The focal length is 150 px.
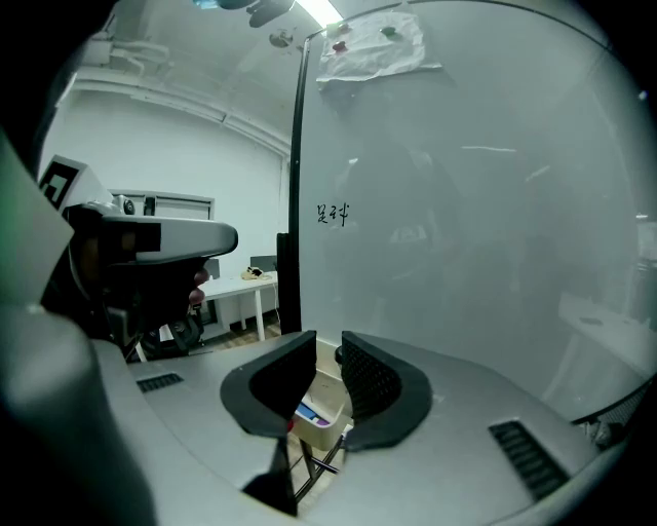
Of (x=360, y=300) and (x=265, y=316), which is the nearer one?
(x=360, y=300)

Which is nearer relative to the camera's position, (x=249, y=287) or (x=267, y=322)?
(x=249, y=287)

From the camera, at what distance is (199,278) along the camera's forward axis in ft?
0.37

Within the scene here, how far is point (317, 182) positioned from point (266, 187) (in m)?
2.70

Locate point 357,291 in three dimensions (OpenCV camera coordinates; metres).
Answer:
(0.038, 0.040, 0.193)

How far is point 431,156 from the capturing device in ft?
0.43

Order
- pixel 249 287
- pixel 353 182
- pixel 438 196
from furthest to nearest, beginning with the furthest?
1. pixel 249 287
2. pixel 353 182
3. pixel 438 196

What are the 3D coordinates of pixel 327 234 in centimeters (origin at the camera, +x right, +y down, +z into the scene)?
(0.0, -3.4, 20.7)

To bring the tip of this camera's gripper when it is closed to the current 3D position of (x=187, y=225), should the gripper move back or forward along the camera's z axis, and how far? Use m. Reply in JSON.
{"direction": "back", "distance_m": 0.023}

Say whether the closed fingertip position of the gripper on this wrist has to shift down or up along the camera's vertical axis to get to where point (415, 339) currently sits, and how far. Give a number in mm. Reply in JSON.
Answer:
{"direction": "down", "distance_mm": 42}

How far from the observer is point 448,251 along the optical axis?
0.449 feet

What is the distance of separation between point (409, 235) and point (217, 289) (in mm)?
1762

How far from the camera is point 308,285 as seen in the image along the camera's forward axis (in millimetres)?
232

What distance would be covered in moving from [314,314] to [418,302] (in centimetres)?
14.8

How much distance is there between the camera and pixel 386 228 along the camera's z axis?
0.552ft

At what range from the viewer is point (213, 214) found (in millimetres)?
1782

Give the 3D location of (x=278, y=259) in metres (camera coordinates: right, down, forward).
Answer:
(-0.081, -0.001, 0.245)

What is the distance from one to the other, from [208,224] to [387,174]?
18.4 cm

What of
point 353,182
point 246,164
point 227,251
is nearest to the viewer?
point 227,251

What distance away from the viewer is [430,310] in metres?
0.15

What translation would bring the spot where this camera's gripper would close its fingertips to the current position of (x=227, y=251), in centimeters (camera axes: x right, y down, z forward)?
(-7.4, -6.0, 0.5)

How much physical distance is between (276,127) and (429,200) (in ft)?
10.33

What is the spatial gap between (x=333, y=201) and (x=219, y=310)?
236.2 centimetres

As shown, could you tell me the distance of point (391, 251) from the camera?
168 millimetres

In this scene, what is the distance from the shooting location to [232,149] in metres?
1.85

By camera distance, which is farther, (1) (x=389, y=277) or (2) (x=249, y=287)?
(2) (x=249, y=287)

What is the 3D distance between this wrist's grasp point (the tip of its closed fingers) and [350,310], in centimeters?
10.1
